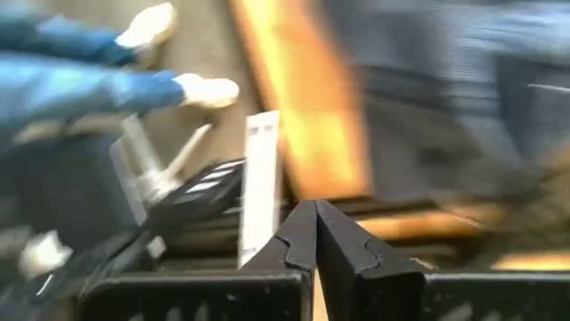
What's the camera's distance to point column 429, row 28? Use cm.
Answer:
From the viewpoint of this photo, point column 429, row 28 is 22.9 cm away.
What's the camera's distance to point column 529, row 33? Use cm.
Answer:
From the viewpoint of this photo, point column 529, row 33 is 21.3 cm away.
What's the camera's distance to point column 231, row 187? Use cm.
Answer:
From the viewpoint of this photo, point column 231, row 187 is 40.8 cm away.
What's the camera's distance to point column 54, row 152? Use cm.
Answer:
From the viewpoint of this photo, point column 54, row 152 is 87.6 cm away.
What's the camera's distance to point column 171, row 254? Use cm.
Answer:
From the viewpoint of this photo, point column 171, row 254 is 38.4 cm away.
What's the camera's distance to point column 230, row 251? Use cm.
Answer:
From the viewpoint of this photo, point column 230, row 251 is 35.2 cm away.
